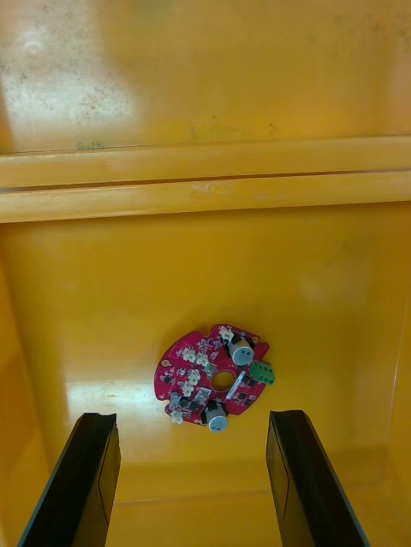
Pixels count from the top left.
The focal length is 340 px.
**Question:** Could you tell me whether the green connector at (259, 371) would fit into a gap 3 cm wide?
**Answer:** yes

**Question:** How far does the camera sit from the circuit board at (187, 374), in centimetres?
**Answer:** 25.3 cm

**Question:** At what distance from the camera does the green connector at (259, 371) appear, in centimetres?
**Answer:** 25.8 cm

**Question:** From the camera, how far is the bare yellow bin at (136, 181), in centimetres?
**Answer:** 16.4 cm

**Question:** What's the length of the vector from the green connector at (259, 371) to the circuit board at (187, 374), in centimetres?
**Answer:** 5.5 cm

